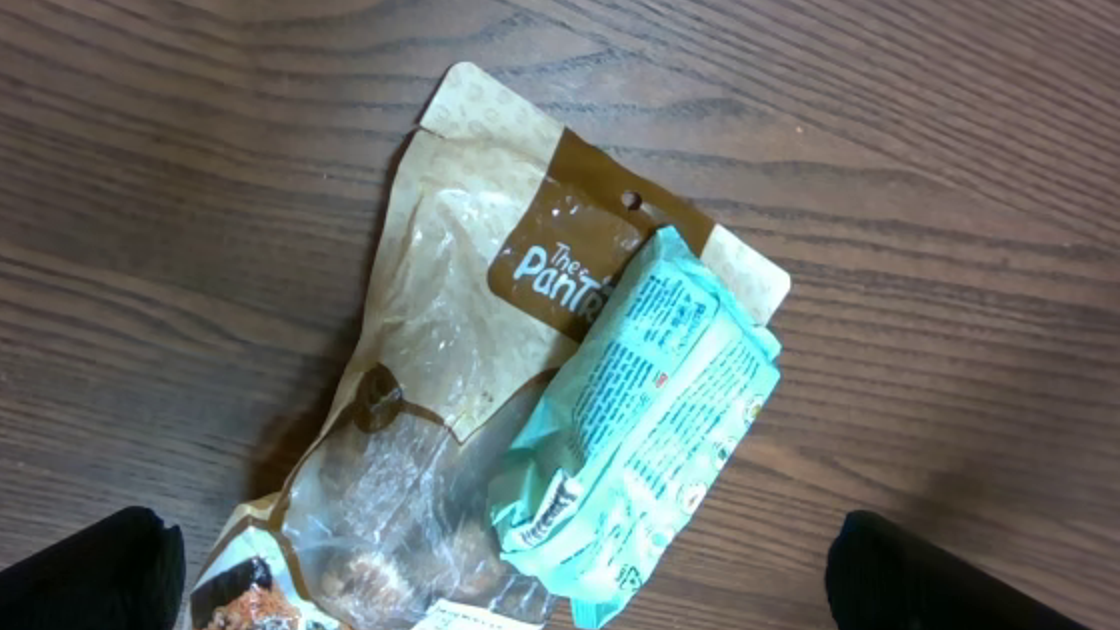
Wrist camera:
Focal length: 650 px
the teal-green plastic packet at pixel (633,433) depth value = 8.4 inches
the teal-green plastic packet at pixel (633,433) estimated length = 4.6 inches
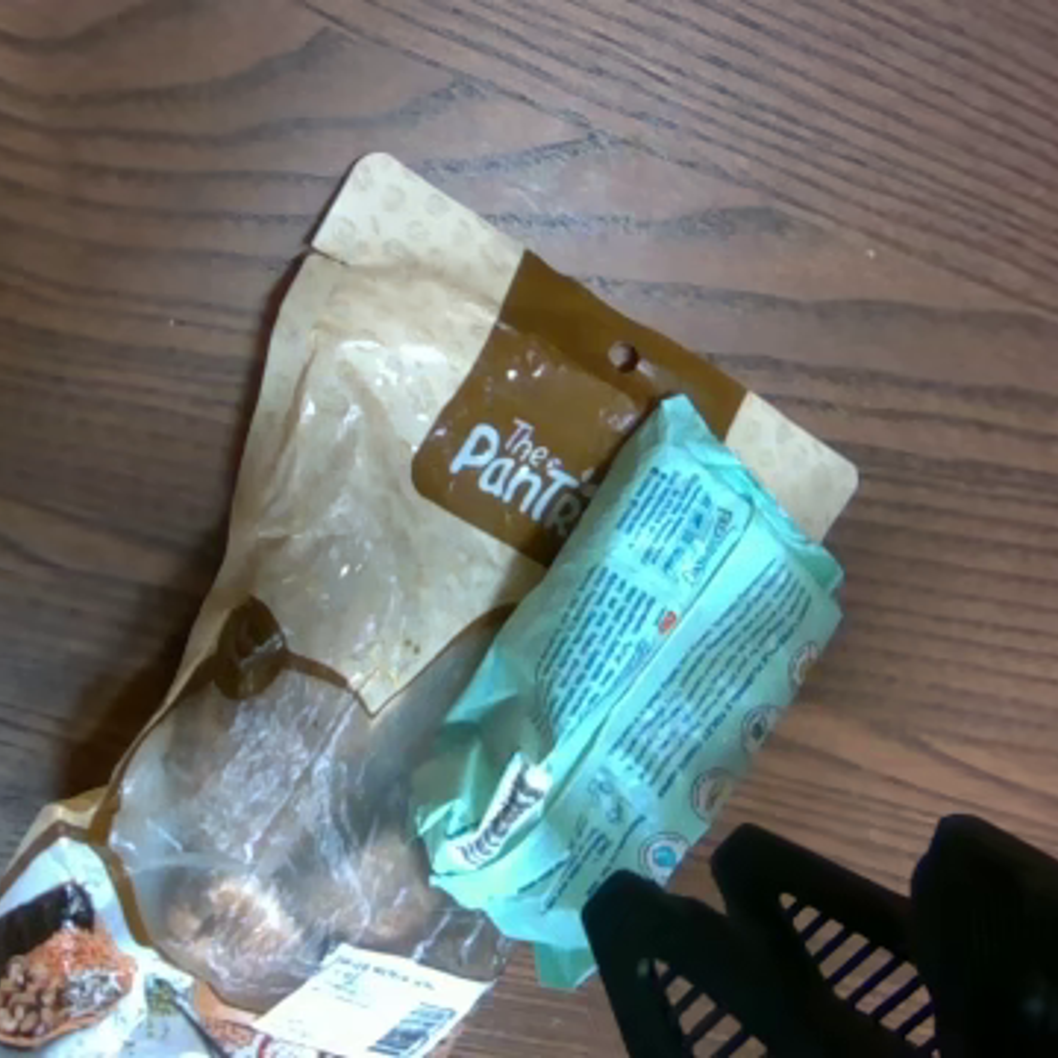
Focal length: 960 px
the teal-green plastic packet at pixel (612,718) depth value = 8.4 inches
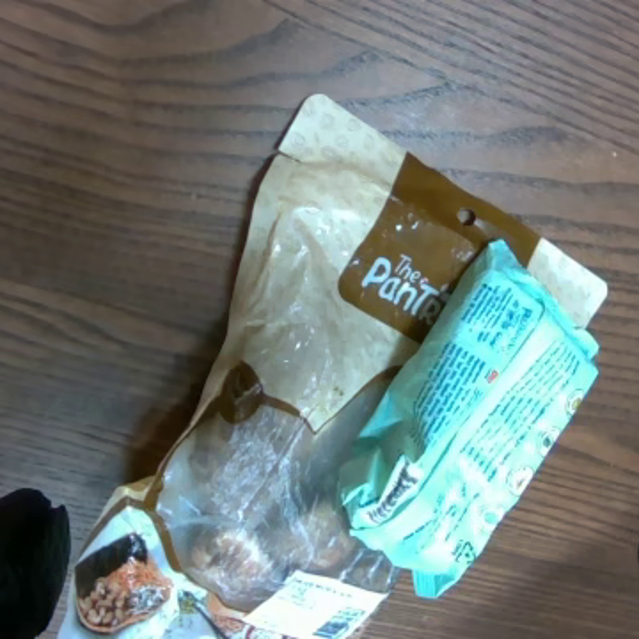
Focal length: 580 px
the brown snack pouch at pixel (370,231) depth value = 8.4 inches
